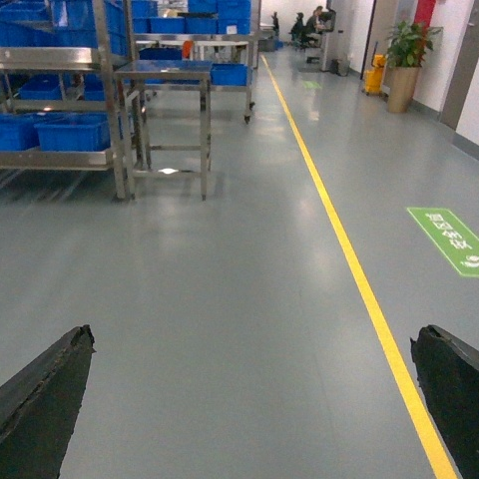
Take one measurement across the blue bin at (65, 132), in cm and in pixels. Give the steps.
Real size ≈ 40.2 cm
Endpoints: (38, 132), (109, 132)
Apparent size = 109 − 38 = 71 px
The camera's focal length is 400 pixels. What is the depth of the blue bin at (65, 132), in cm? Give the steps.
Depth = focal length × real size ÷ apparent size = 400 × 40.2 ÷ 71 = 226.5 cm
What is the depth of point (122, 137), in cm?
244.5
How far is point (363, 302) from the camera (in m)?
1.71
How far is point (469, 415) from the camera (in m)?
0.08
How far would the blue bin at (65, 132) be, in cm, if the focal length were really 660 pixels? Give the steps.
Depth = focal length × real size ÷ apparent size = 660 × 40.2 ÷ 71 = 373.7 cm
